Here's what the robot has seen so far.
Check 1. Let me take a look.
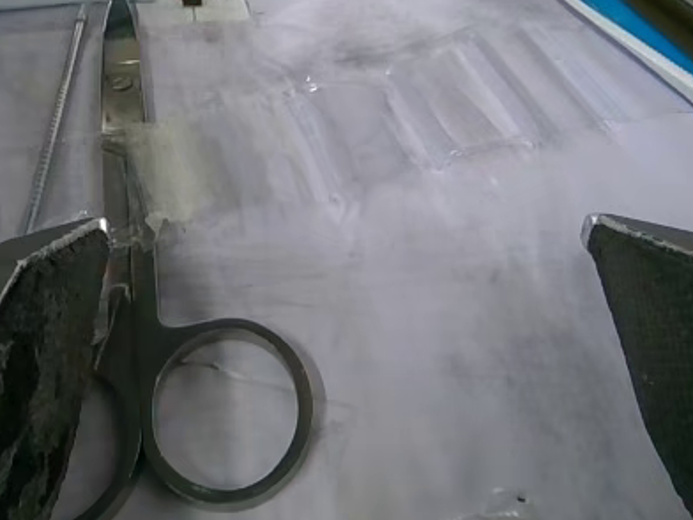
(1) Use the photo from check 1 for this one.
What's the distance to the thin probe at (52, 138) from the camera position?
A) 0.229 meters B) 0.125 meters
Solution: B) 0.125 meters
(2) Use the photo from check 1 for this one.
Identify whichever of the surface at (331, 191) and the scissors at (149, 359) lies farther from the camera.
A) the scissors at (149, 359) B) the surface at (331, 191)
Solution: B) the surface at (331, 191)
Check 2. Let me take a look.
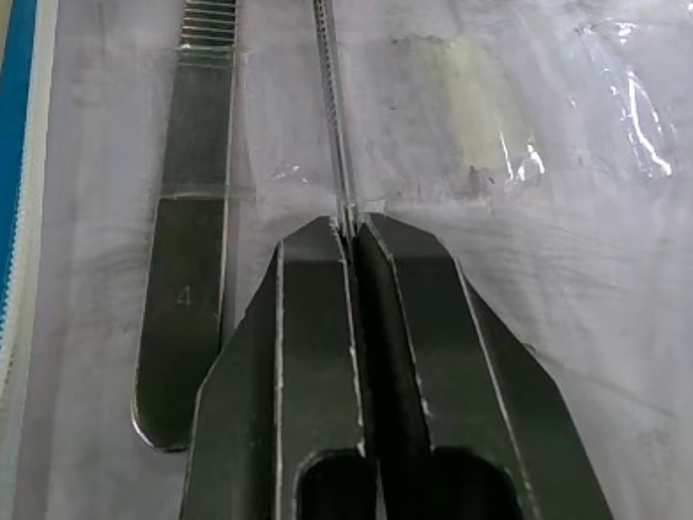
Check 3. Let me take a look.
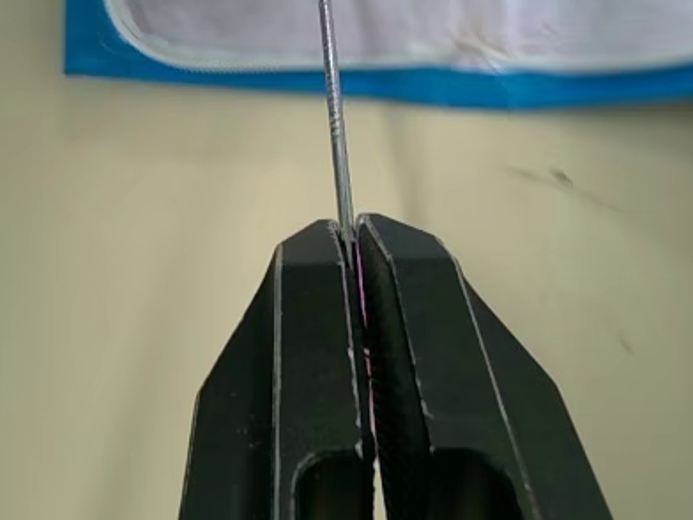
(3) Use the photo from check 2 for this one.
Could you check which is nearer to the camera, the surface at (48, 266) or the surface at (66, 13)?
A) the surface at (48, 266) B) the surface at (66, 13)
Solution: A) the surface at (48, 266)
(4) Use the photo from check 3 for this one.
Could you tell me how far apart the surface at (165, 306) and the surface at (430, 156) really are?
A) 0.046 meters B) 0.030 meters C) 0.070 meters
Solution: C) 0.070 meters
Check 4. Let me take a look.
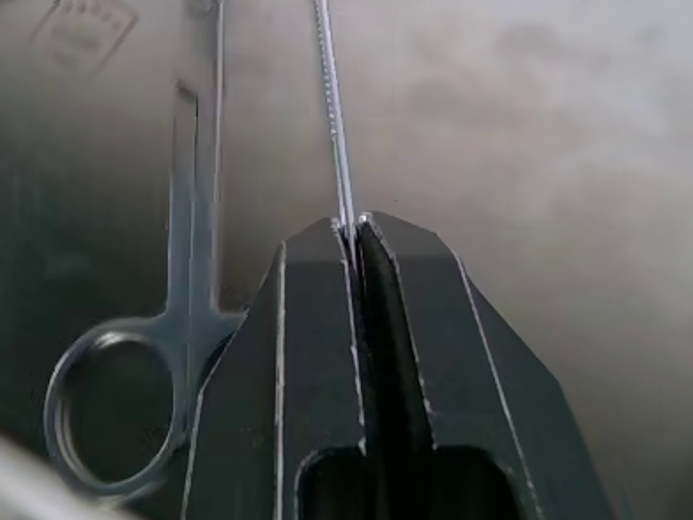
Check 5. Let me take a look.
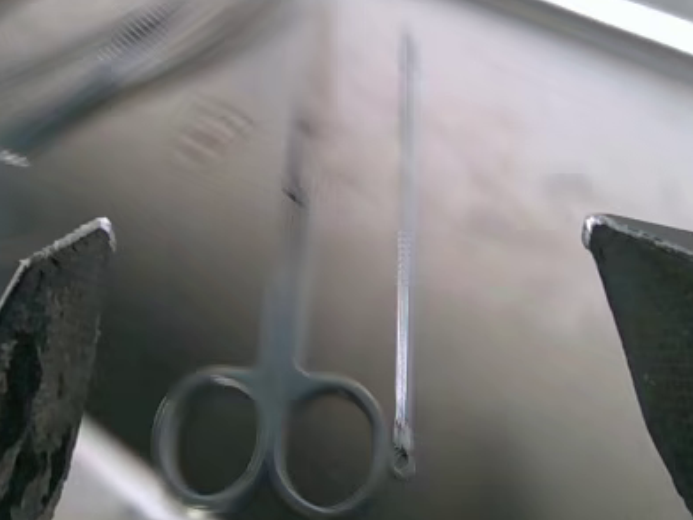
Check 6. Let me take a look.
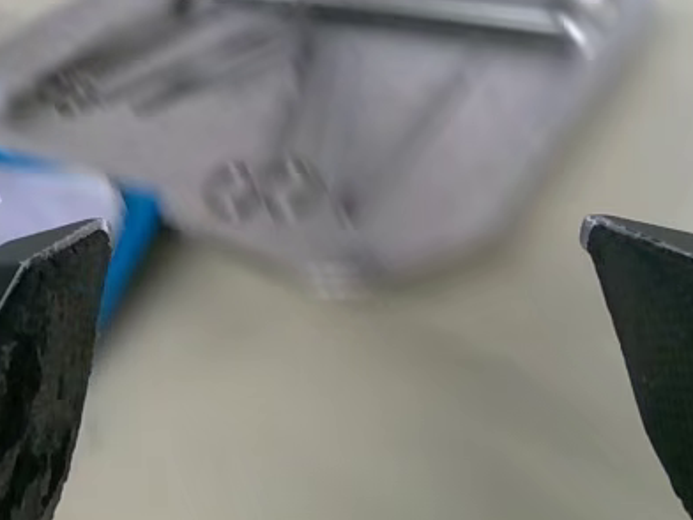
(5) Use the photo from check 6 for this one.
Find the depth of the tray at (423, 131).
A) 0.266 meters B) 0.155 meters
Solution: A) 0.266 meters
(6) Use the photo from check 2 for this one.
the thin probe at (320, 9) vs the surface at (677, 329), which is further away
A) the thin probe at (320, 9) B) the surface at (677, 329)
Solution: A) the thin probe at (320, 9)
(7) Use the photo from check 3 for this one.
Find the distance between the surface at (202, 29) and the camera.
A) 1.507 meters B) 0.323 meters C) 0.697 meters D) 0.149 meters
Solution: D) 0.149 meters
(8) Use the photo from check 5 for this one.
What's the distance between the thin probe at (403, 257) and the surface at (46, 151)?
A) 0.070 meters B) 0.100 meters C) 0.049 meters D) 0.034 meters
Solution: B) 0.100 meters
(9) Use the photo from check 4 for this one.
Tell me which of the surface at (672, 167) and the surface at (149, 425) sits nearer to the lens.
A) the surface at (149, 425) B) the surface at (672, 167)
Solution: A) the surface at (149, 425)
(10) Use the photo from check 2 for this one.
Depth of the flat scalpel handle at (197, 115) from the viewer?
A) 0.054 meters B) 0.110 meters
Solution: B) 0.110 meters
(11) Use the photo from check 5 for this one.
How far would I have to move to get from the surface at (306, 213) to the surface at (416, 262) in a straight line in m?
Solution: 0.028 meters
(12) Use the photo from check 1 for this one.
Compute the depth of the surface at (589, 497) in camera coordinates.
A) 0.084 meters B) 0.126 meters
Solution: A) 0.084 meters
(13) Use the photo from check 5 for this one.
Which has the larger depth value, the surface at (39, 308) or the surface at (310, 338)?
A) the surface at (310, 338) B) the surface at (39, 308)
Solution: A) the surface at (310, 338)
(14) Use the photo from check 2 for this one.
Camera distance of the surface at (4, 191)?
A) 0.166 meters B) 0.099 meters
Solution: B) 0.099 meters
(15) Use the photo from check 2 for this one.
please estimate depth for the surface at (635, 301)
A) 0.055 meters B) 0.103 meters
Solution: B) 0.103 meters
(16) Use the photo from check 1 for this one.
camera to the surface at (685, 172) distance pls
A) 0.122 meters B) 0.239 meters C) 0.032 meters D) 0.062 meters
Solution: A) 0.122 meters
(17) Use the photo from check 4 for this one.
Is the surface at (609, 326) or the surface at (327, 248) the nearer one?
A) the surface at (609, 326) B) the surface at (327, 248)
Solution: B) the surface at (327, 248)
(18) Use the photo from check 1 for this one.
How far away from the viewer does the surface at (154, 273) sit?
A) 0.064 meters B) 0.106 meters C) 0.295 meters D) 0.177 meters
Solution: B) 0.106 meters
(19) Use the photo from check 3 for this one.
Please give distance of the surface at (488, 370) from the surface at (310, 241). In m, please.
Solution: 0.026 meters
